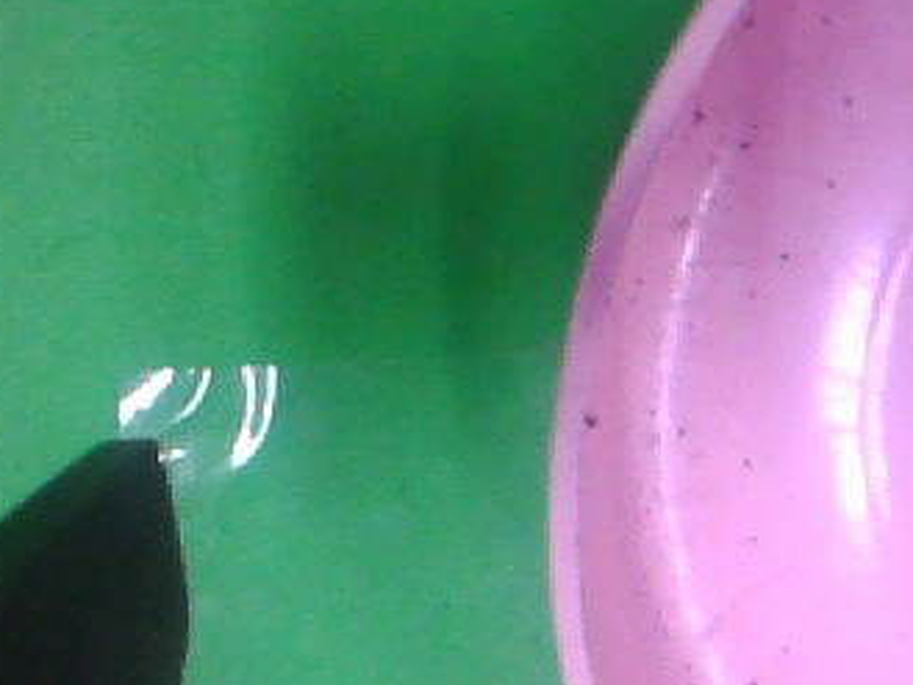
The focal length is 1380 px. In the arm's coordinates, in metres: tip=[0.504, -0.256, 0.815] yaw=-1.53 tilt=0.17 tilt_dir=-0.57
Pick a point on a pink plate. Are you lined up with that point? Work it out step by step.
Pink plate: at (883, 242)
Where the gripper would land: (530, 316)
Error right in the picture ≈ 0.042 m
Error up in the picture ≈ 0.010 m
Picture right, in the arm's axes = (cos(yaw), sin(yaw)) = (cos(-1.53), sin(-1.53)) = (0.041, -0.999)
Picture up, in the arm's axes = (-sin(yaw), cos(yaw)) = (0.999, 0.041)
Move = error right × picture right + error up × picture up = 0.042 × (0.041, -0.999) + 0.010 × (0.999, 0.041) = (0.012, -0.042) m
New position = tip + move = (0.504, -0.256) + (0.012, -0.042) = (0.516, -0.298) m
Length of the move = √(0.012² + (-0.042)²) = 0.044 m
Lined up (within 0.02 m)? 0.044 ≥ 0.02, so no
